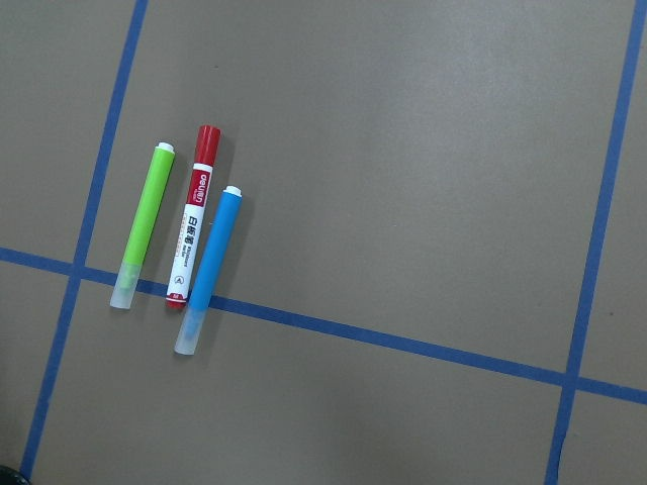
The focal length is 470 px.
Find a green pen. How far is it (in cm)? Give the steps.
Location: (163, 156)
Edge pixels: (119, 307), (167, 143)
Size in pixels = √((167 − 119)² + (307 − 143)²) = 171 px
Real size ≈ 13.4 cm
Depth = focal length × real size / size in pixels = 470 × 13.4 / 171 = 36.8 cm
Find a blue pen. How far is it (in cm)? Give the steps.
Location: (229, 199)
Edge pixels: (183, 353), (234, 187)
Size in pixels = √((234 − 183)² + (353 − 187)²) = 174 px
Real size ≈ 13.3 cm
Depth = focal length × real size / size in pixels = 470 × 13.3 / 174 = 35.9 cm
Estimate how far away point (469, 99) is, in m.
0.37
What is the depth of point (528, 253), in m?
0.36
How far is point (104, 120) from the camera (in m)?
0.38
